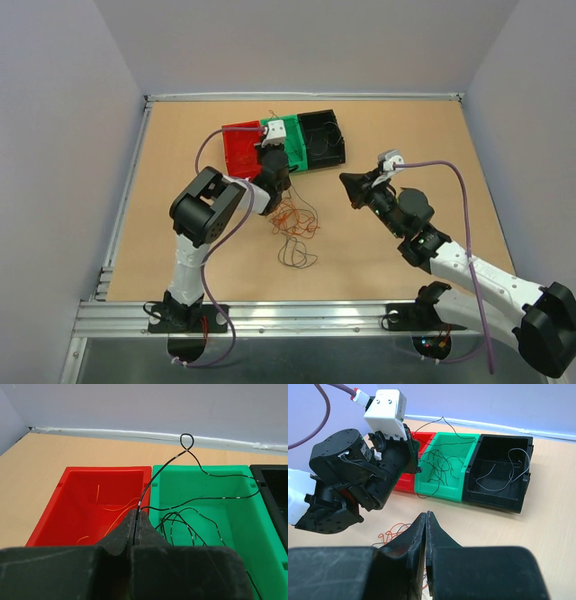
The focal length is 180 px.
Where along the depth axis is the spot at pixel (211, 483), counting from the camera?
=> approximately 232 mm
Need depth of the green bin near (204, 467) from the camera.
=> approximately 220 mm
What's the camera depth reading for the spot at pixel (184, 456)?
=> approximately 355 mm
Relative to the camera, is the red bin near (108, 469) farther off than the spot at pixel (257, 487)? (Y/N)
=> Y
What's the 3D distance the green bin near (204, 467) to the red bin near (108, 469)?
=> approximately 124 mm
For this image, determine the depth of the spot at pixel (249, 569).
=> approximately 189 mm
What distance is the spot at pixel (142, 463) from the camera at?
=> approximately 353 mm
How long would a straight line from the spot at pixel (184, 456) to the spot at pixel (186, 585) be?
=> approximately 346 mm
